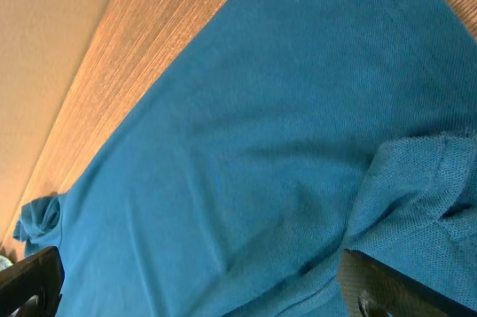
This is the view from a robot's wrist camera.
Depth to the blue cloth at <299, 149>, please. 20.3 cm
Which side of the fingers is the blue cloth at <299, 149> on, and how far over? 6.5 cm to the right
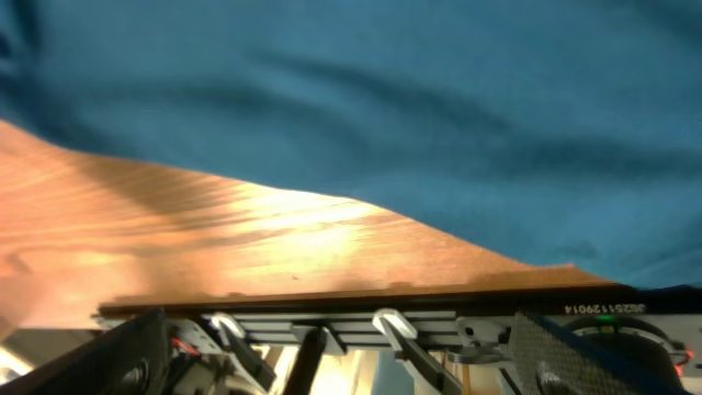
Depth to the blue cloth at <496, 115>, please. 19.8 cm
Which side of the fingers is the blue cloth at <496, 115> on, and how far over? 8.2 cm to the right
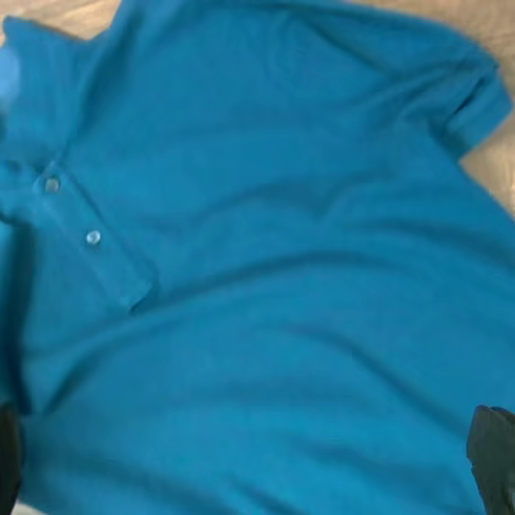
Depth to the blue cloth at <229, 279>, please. 36.2 cm
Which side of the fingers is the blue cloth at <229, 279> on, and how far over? 2.2 cm to the left
